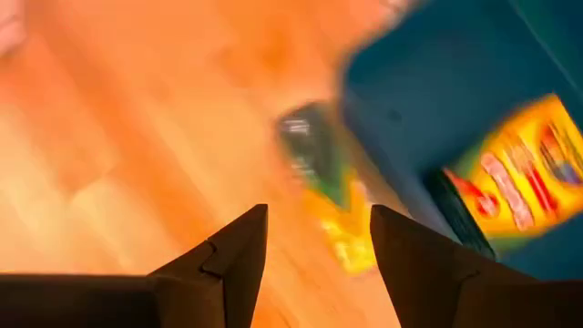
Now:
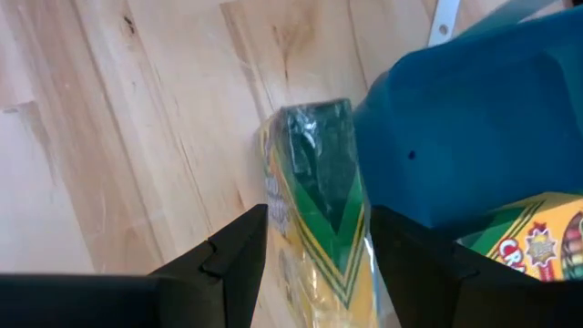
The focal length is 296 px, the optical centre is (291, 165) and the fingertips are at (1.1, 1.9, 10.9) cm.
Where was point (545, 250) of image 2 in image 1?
[525, 158]
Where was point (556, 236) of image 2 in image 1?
[532, 144]
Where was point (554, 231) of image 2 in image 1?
[529, 140]
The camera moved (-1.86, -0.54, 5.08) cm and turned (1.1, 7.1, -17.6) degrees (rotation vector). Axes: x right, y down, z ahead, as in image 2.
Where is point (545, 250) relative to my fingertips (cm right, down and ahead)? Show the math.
In image 1: (525, 158)
Lens distortion: small
Corrected for the turn = (525, 158) rotated by (-1.1, -7.1, 17.6) degrees = (463, 224)
Shift in x = 463 - 545 = -82 px
Pixels from centre = 463 - 291 = 172 px
Depth = (focal length · move right - pixels from centre · move ahead) / shift = (296 · (-1.86) - 172 · 5.08) / (-82) = (-550.56 - 873.76) / (-82) = -1424.32 / (-82) = 17.4 cm
Right of the camera ≈ 15.1 cm
Down from the camera ≈ 5.1 cm
Offset = (right, down, depth) - fingertips = (15.1, 5.1, 17.4) - (1.1, 1.9, 10.9) = (14.0, 3.2, 6.5) cm
Between the fingers? no
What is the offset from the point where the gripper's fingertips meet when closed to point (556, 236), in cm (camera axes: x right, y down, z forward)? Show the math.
In image 1: (532, 144)
Lens distortion: small
Corrected for the turn = (532, 144) rotated by (-1.1, -7.1, 17.6) degrees = (472, 214)
Shift in x = 472 - 556 = -84 px
Pixels from centre = 472 - 291 = 181 px
Depth = (focal length · move right - pixels from centre · move ahead) / shift = (296 · (-1.86) - 181 · 5.08) / (-84) = (-550.56 - 919.48) / (-84) = -1470.04 / (-84) = 17.5 cm
Right of the camera ≈ 15.8 cm
Down from the camera ≈ 4.3 cm
Offset = (right, down, depth) - fingertips = (15.8, 4.3, 17.5) - (1.1, 1.9, 10.9) = (14.7, 2.4, 6.6) cm
Between the fingers? no
